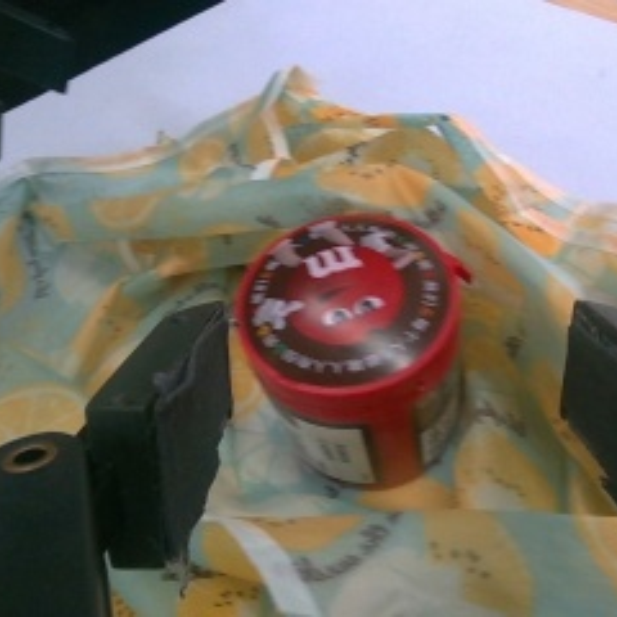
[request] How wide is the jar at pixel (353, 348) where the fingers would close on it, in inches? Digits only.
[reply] 2.3
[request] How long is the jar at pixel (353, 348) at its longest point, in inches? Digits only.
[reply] 3.3
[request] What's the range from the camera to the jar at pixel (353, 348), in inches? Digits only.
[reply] 5.7
